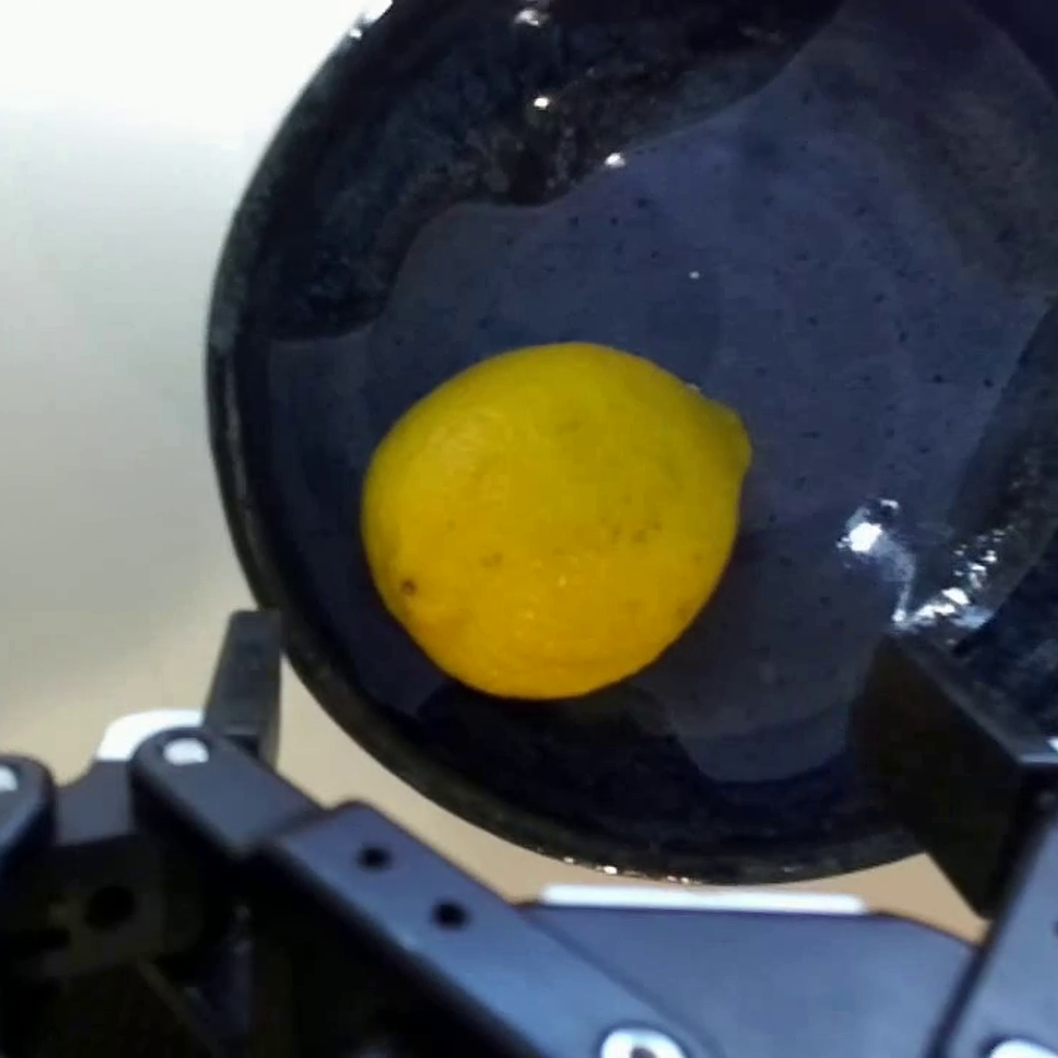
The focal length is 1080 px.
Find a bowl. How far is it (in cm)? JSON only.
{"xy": [916, 294], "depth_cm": 22.9}
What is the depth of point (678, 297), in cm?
23.5
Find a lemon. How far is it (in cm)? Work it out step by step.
Pixel: (557, 520)
Opposite edges: (451, 677), (642, 359)
Apparent span = sqrt((642 - 451)^2 + (677 - 359)^2) = 371 px
Real span ≈ 6.8 cm
Depth = focal length * real span / apparent span = 1080 * 6.8 / 371 = 19.8 cm
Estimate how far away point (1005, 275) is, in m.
0.223
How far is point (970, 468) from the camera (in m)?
0.228
